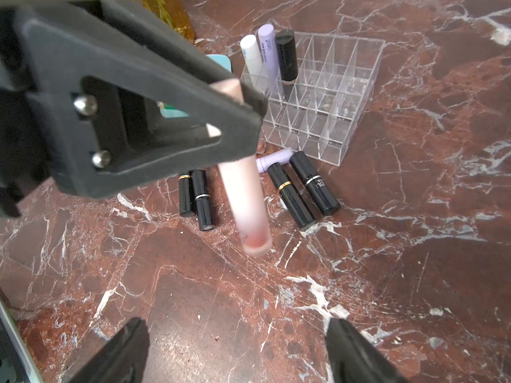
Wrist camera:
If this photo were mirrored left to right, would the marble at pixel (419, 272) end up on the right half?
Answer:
No.
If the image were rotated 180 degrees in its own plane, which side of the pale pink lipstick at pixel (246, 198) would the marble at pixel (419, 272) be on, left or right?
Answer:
Left.
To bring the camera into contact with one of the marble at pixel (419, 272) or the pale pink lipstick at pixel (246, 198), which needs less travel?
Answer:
The pale pink lipstick.
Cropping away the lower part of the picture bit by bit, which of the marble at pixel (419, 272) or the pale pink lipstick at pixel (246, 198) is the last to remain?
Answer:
The pale pink lipstick.
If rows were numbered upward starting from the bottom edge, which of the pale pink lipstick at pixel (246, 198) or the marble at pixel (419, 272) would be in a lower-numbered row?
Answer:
The marble.
